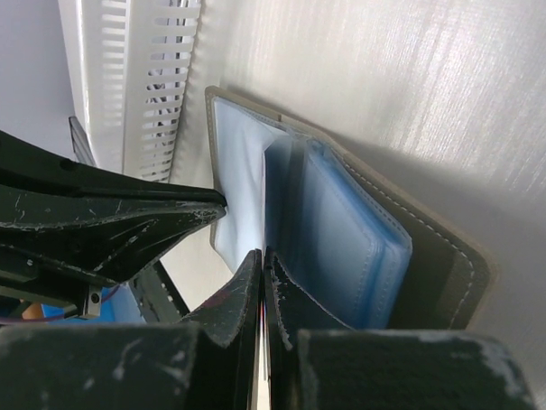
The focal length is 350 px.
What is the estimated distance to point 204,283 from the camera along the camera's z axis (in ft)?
0.893

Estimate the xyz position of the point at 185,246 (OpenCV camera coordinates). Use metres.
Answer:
(-0.072, 0.035, 0.292)

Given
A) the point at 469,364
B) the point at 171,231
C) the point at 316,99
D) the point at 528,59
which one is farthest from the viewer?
the point at 171,231

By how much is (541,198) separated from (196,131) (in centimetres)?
19.1

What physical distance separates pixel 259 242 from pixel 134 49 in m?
0.113

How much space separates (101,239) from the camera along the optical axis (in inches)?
7.67

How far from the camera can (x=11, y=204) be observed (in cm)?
15.2

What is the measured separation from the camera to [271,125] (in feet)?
0.479

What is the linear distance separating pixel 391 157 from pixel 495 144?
0.031 metres

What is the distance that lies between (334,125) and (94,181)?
4.84 inches

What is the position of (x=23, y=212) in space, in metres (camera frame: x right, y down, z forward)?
(-0.110, 0.003, 0.155)

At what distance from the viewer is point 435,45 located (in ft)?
0.305

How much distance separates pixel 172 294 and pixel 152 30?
0.837 feet

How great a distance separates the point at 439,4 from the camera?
0.090 metres

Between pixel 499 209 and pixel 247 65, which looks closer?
pixel 499 209

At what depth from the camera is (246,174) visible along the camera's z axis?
0.165 m

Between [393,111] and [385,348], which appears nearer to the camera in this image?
[385,348]

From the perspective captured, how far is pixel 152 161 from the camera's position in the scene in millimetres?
254

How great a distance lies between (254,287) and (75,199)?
0.114 m

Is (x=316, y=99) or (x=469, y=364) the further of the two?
(x=316, y=99)

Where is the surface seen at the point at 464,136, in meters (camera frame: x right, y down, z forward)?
(0.050, -0.018, 0.091)

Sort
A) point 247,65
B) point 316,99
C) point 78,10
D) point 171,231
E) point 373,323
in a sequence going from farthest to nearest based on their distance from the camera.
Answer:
point 78,10 → point 171,231 → point 247,65 → point 316,99 → point 373,323

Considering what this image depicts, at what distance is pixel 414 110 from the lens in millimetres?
101
